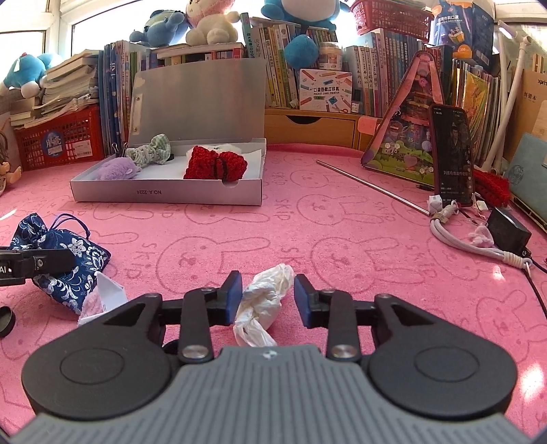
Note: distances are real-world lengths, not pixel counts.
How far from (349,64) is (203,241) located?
511 millimetres

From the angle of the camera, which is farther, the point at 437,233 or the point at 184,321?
the point at 437,233

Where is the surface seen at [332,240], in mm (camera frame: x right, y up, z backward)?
(63, -24, -254)

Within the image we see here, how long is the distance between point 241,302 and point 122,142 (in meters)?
0.579

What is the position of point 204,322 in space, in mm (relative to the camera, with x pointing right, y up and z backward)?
(-20, -32, -72)

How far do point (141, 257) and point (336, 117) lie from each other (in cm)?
48.1

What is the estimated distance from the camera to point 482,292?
17.5 centimetres

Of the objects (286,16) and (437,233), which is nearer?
(437,233)

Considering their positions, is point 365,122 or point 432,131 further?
point 365,122

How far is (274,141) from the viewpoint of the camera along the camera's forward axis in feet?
1.803

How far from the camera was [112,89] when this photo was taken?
0.468m

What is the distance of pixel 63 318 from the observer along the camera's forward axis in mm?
141

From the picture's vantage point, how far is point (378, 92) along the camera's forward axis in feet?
1.664

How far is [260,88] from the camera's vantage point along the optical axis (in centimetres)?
48.3

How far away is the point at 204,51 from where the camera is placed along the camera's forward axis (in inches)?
18.69

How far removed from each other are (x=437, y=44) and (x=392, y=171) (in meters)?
0.467

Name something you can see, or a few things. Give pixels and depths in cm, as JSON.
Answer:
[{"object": "white wad", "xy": [263, 302], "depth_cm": 14.1}]

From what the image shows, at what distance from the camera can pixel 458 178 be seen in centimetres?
31.8
